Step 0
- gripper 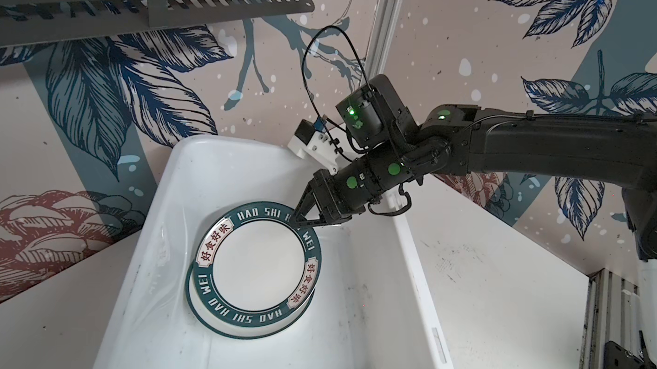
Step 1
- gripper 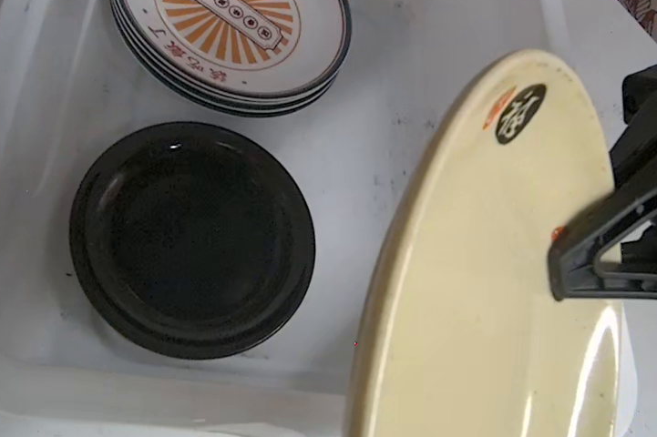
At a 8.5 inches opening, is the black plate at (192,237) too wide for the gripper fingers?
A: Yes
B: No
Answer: B
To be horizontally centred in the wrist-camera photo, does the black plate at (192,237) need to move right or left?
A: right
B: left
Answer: A
